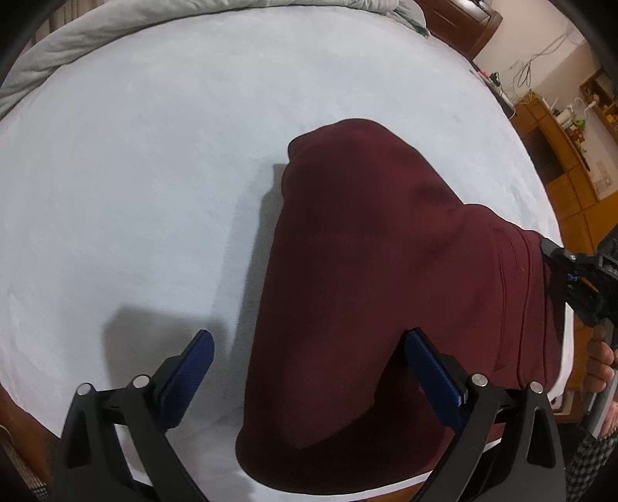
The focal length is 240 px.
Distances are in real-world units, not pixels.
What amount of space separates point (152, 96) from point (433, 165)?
34.0 centimetres

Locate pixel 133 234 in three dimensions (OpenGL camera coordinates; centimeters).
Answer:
(-11.9, 1.9, -12.9)

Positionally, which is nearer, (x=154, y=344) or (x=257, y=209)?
(x=154, y=344)

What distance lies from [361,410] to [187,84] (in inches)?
12.68

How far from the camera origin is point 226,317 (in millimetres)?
136

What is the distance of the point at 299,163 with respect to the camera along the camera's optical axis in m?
0.140

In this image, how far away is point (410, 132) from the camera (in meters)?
0.264

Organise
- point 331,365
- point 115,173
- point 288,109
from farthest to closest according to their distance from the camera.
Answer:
point 288,109
point 115,173
point 331,365

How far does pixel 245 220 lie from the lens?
6.28 inches

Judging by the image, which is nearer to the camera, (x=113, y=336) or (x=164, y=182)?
(x=113, y=336)

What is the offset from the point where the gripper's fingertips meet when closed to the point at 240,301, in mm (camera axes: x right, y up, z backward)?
(-42, 10, -11)

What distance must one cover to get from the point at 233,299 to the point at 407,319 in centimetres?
10.2

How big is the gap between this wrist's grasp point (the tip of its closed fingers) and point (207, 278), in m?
0.068

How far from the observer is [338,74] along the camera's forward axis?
0.271m

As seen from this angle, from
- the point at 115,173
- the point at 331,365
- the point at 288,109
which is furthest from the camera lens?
the point at 288,109

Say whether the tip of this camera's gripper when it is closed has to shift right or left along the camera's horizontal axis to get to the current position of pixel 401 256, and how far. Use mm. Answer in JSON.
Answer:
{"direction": "right", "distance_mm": 48}

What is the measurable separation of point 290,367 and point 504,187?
0.475m

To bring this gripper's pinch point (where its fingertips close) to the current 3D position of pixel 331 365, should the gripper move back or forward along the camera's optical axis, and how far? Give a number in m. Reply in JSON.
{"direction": "back", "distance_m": 0.035}

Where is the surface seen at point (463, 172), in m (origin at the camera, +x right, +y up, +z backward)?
(0.227, 0.131, -0.273)

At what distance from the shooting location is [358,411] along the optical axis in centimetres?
9.0

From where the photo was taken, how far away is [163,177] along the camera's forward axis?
0.148 meters

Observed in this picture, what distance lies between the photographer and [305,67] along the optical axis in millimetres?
253

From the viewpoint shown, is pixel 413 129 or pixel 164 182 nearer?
pixel 164 182

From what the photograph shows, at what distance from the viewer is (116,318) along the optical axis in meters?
0.111

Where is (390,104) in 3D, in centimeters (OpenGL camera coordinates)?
(12.2, 23.4, -27.9)

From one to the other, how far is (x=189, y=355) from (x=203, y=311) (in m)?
0.051

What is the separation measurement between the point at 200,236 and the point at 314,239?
0.262 ft
